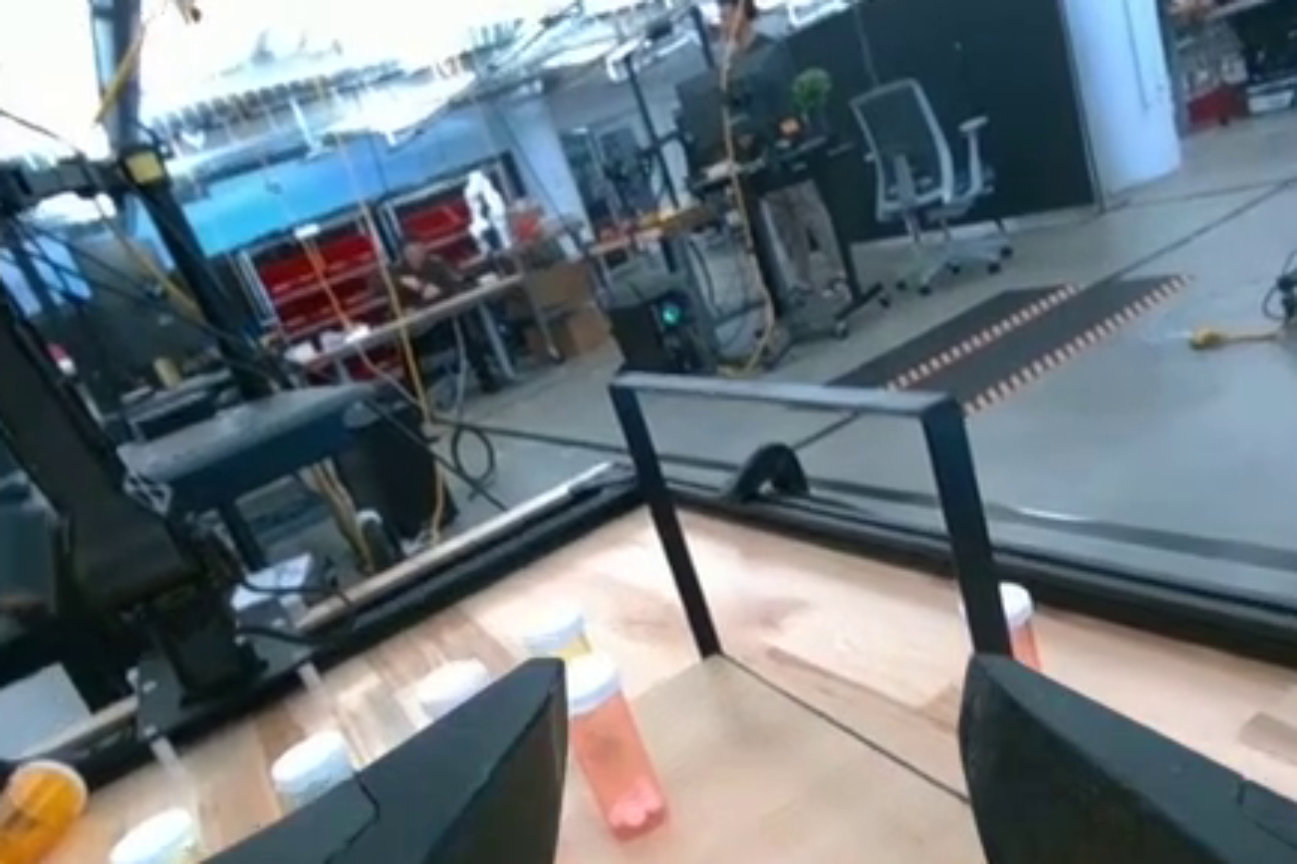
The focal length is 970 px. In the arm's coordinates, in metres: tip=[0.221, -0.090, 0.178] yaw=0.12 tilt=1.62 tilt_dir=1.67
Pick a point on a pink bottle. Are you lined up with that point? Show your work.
Pink bottle: at (605, 751)
Spot straight below the gripper: below the image
Gap right in the image ≈ -0.077 m
Gap up in the image ≈ 0.213 m
Image right, in the arm's axes = (cos(yaw), sin(yaw)) = (cos(0.12), sin(0.12)) = (0.993, 0.120)
Image up, in the arm's axes = (-sin(yaw), cos(yaw)) = (-0.120, 0.993)
Move = gap right · image right + gap up · image up = -0.077 · (0.993, 0.120) + 0.213 · (-0.120, 0.993) = (-0.102, 0.202) m
Goal = tip + move = (0.221, -0.090) + (-0.102, 0.202) = (0.119, 0.112) m
Distance to move = √((-0.102)² + 0.202²) = 0.226 m
Lined up (within 0.02 m)? 0.226 ≥ 0.02, so no
